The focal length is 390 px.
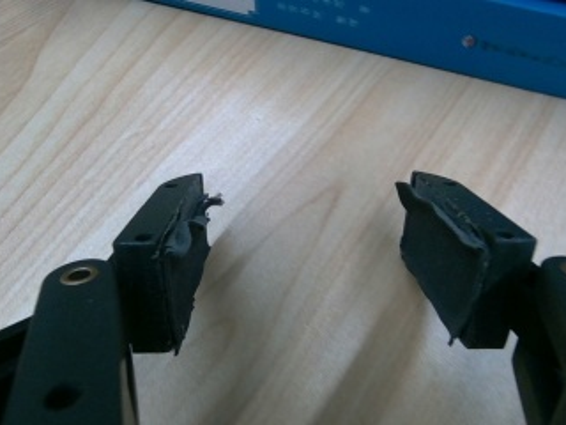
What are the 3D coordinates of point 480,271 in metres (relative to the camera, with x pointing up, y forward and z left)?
(-0.010, 0.065, -0.034)

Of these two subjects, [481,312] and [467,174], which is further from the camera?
[467,174]

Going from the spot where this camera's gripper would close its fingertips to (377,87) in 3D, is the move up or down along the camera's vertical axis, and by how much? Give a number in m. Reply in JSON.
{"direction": "up", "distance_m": 0.045}

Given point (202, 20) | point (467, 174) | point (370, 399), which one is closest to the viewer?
point (370, 399)

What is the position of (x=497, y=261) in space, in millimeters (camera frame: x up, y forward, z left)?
(-8, 64, -36)

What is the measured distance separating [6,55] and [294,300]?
14.0 centimetres

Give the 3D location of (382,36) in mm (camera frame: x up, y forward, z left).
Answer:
(60, 131, -34)

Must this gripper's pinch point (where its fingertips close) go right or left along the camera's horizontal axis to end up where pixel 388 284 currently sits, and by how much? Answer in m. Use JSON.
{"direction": "right", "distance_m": 0.019}

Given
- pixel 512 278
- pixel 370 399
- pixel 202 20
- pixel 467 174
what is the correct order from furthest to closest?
pixel 202 20
pixel 467 174
pixel 370 399
pixel 512 278

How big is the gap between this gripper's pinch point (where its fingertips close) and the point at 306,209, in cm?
0.4

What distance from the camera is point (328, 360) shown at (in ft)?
0.313

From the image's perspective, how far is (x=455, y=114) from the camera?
126mm

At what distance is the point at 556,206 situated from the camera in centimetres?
11.2

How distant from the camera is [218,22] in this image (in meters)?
0.147

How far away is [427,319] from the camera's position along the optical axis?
0.099 metres

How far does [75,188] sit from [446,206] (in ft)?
0.344

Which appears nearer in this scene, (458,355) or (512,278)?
(512,278)

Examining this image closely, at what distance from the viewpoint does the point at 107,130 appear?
12.6 cm

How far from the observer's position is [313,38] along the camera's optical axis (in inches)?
5.55

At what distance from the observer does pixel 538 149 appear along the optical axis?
0.395 ft

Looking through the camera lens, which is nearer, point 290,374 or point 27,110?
point 290,374

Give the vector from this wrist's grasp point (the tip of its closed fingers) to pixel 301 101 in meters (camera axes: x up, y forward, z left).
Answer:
(0.039, 0.018, 0.003)

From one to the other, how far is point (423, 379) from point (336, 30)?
114mm

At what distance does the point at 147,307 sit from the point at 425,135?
9.8 centimetres

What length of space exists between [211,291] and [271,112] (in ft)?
0.203

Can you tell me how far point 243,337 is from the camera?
0.098m

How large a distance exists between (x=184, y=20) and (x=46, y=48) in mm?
53
